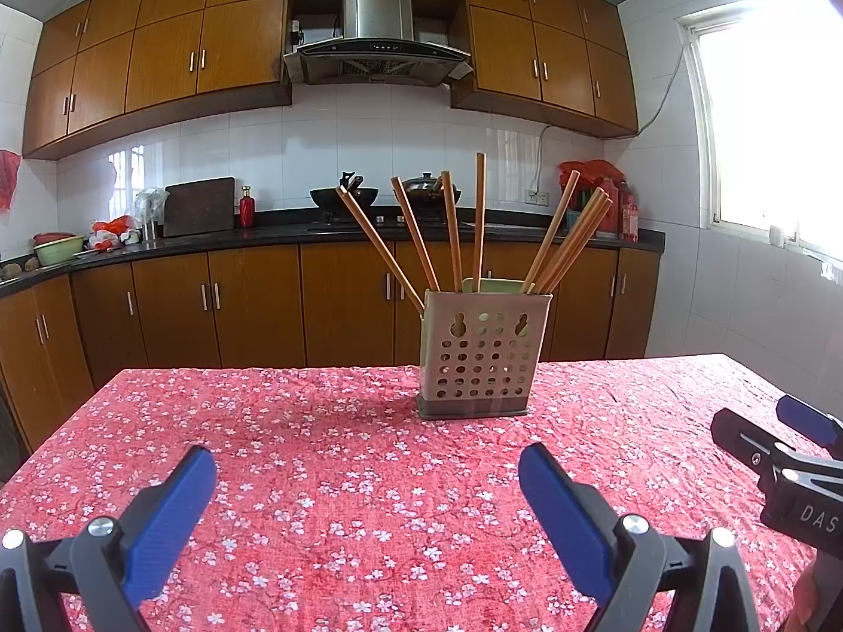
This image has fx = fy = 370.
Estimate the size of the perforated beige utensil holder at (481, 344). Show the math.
Actual size ≈ 15.4 cm
Opposite edges: (480, 417), (488, 279)
Apparent size = √((488 - 480)² + (417 - 279)²) = 138 px
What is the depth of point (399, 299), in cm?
149.5
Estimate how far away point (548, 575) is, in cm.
19.2
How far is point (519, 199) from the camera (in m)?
1.92
